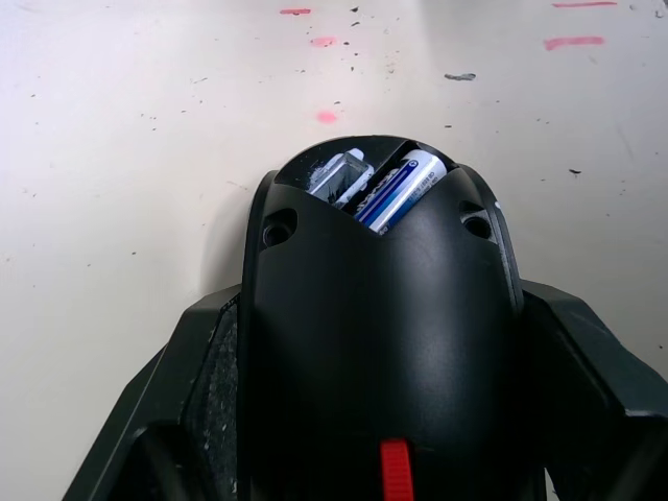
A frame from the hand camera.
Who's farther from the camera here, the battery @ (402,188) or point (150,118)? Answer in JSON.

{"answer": "point (150,118)"}

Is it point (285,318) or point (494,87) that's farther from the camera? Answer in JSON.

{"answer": "point (494,87)"}

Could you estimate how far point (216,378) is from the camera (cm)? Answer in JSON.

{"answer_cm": 6.7}

